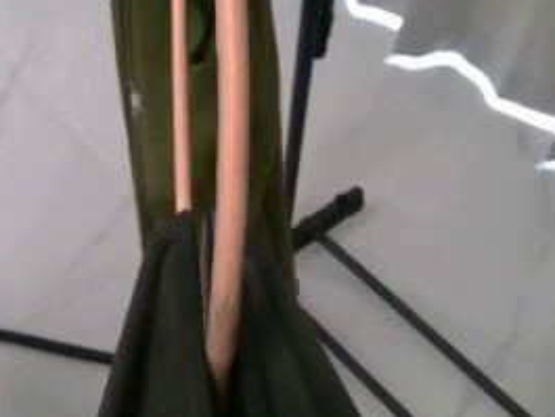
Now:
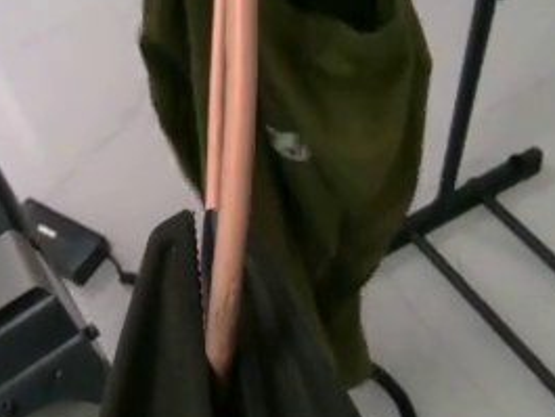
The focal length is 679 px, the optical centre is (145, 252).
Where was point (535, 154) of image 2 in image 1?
[356, 192]
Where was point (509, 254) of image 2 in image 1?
[342, 284]
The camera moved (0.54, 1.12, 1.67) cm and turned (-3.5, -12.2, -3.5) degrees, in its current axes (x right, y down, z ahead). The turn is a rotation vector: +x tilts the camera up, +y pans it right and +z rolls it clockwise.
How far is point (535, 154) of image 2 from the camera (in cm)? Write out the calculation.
Same point in image 1: (356, 192)
Lens distortion: small
Corrected for the turn = (356, 192) rotated by (3.5, 12.2, 3.5) degrees = (536, 161)
Disparity in y = 161 - 154 = 7 px, too small to triangulate
Estimated depth ~ 114.1 cm
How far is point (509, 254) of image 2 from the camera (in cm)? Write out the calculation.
Same point in image 1: (342, 284)
Lens distortion: small
Corrected for the turn = (342, 284) rotated by (3.5, 12.2, 3.5) degrees = (510, 261)
Disparity in y = 261 - 254 = 7 px, too small to triangulate
Estimated depth ~ 109.2 cm
